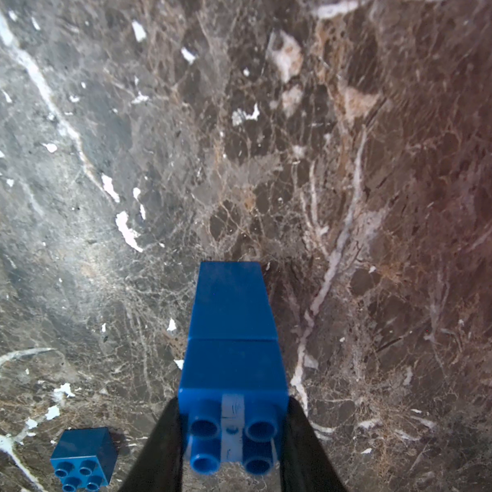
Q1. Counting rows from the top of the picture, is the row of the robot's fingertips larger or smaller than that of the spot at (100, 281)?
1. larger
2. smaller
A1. 1. larger

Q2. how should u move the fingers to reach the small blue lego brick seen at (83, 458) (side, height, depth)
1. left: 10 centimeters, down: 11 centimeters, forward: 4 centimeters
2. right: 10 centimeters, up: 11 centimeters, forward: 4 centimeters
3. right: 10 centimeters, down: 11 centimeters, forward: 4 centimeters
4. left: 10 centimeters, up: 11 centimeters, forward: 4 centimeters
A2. 1. left: 10 centimeters, down: 11 centimeters, forward: 4 centimeters

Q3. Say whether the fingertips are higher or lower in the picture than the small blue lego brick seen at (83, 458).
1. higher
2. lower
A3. 1. higher

